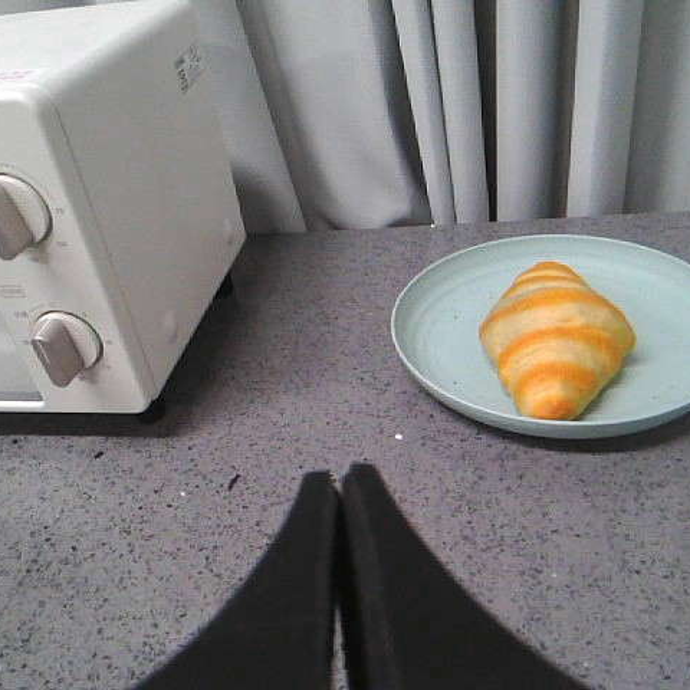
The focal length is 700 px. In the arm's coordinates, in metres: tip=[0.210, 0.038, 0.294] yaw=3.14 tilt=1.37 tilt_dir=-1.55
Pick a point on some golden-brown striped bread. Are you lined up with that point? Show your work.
Golden-brown striped bread: at (557, 338)
Spot straight below the gripper: below the picture
Error right in the picture ≈ 0.100 m
Error up in the picture ≈ 0.234 m
Picture right, in the arm's axes = (cos(yaw), sin(yaw)) = (cos(3.14), sin(3.14)) = (-1.000, 0.002)
Picture up, in the arm's axes = (-sin(yaw), cos(yaw)) = (-0.002, -1.000)
Move = error right × picture right + error up × picture up = 0.100 × (-1.000, 0.002) + 0.234 × (-0.002, -1.000) = (-0.100, -0.234) m
New position = tip + move = (0.210, 0.038) + (-0.100, -0.234) = (0.110, -0.196) m
Length of the move = √((-0.100)² + (-0.234)²) = 0.254 m
Lined up (within 0.02 m)? 0.254 ≥ 0.02, so no
